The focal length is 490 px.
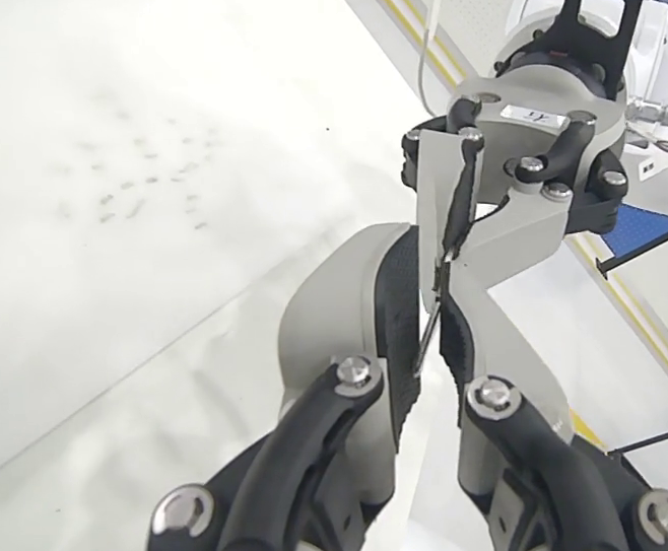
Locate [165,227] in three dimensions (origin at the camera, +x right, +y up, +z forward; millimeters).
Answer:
(-87, 25, 274)

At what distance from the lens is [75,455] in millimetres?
202

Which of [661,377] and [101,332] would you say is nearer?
[101,332]

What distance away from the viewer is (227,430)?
247 millimetres

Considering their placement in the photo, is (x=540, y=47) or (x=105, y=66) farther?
(x=105, y=66)

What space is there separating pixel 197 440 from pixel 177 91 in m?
0.21

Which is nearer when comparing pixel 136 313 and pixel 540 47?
pixel 540 47

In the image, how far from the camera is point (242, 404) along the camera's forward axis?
258 mm

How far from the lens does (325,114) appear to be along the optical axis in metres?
0.44

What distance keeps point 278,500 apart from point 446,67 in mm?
3221

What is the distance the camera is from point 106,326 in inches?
9.07

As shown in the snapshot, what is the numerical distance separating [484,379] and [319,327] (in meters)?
0.04

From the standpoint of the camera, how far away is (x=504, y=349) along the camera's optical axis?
3.83 inches

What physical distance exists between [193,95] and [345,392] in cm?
29.6

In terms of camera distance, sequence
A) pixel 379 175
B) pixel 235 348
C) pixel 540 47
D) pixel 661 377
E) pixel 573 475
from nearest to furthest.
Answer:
pixel 573 475 < pixel 540 47 < pixel 235 348 < pixel 379 175 < pixel 661 377

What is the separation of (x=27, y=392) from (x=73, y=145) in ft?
0.40

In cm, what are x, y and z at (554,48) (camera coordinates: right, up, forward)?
(10.2, 10.7, 21.0)

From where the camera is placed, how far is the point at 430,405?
1.197 feet

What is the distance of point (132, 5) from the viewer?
13.08 inches

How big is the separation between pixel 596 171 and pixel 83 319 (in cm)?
21.8

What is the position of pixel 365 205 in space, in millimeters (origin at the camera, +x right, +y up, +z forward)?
(28, 60, 422)

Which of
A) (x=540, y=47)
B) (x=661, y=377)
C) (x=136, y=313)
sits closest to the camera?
(x=540, y=47)

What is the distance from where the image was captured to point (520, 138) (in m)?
0.17
